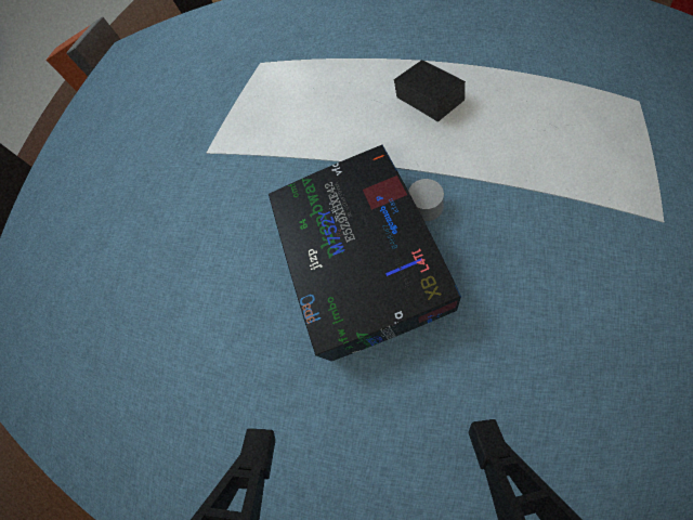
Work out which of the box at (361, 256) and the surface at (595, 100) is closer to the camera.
box at (361, 256)
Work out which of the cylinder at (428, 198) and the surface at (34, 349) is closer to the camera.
cylinder at (428, 198)
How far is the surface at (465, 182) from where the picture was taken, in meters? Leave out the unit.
0.367
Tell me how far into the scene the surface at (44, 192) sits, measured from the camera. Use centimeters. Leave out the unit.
60.9
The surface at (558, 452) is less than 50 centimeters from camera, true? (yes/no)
yes
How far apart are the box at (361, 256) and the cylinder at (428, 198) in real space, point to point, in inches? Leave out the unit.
3.8
